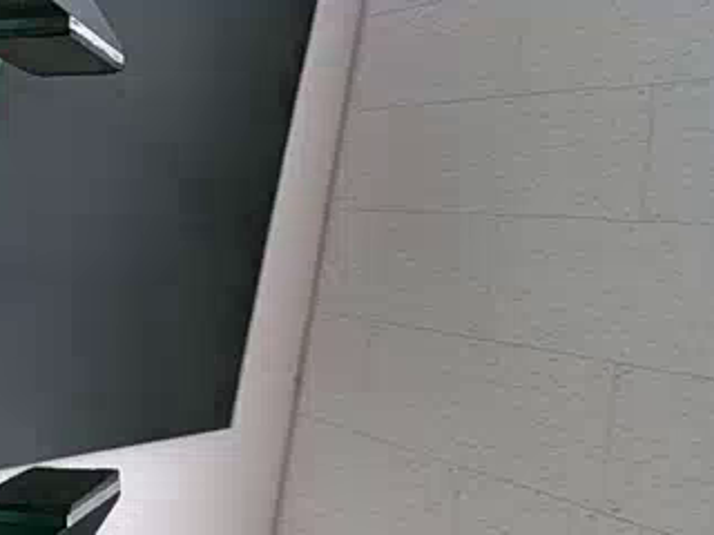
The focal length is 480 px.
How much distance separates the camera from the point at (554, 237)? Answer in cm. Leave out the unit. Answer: 105.6
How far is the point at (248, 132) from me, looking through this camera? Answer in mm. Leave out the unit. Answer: 1067
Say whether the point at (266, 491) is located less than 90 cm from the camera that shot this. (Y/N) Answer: N
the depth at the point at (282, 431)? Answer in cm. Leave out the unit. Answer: 131.6
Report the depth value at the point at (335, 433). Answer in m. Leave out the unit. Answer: 1.278
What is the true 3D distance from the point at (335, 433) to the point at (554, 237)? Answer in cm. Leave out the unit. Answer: 74.3
